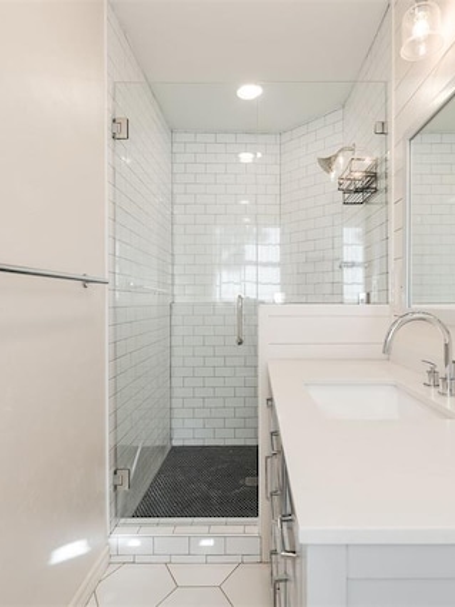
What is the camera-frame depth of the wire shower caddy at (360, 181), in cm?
228.7
